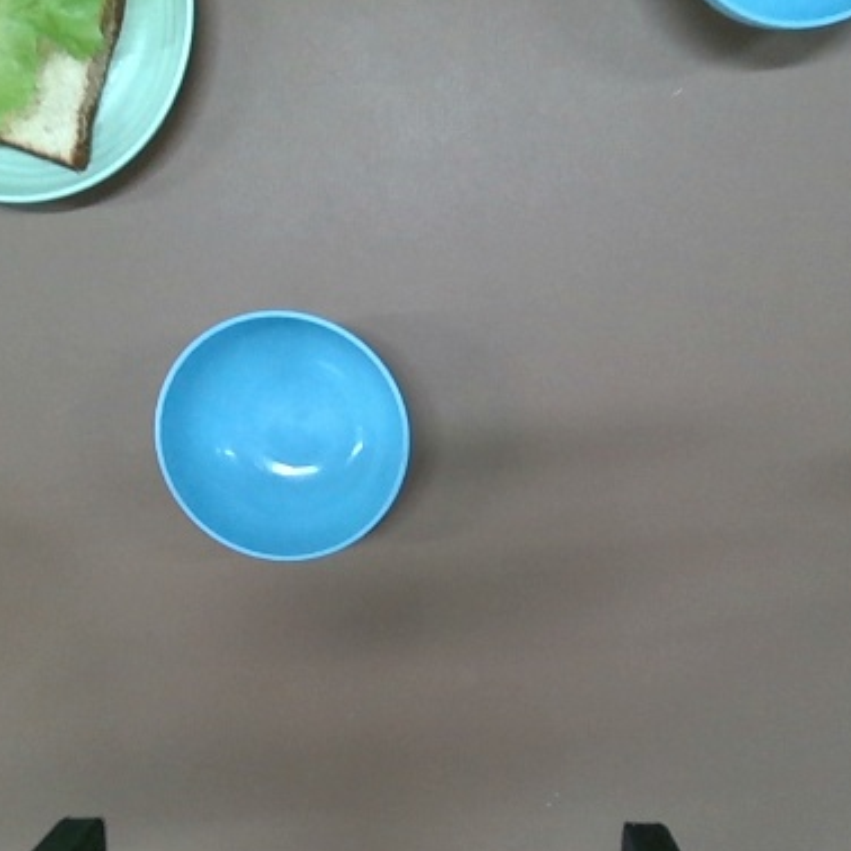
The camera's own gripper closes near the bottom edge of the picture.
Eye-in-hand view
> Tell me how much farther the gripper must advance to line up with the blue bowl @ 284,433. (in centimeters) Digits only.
34.3
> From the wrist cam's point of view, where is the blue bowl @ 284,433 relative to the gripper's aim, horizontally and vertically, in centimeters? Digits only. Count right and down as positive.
-7.0, -7.7
